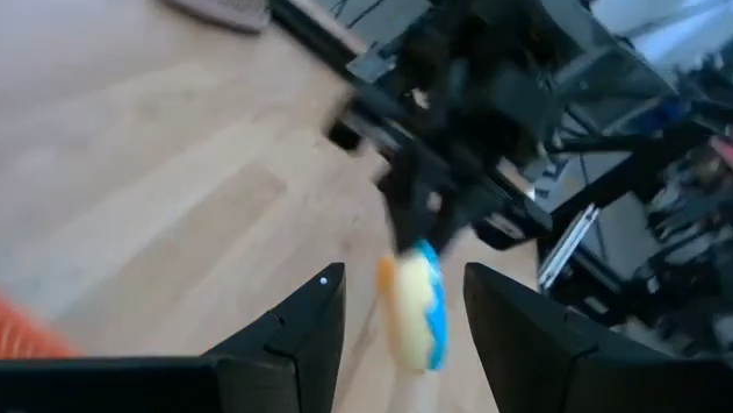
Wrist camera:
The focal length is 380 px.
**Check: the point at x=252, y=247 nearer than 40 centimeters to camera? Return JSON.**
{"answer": true}

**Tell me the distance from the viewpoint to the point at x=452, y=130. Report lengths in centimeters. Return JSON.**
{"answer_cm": 26}

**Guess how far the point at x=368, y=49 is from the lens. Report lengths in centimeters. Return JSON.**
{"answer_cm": 70}

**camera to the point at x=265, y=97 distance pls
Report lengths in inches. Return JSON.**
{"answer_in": 19}

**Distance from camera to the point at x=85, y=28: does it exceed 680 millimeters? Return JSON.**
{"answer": false}

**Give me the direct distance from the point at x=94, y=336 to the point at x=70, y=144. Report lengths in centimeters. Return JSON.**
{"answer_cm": 16}

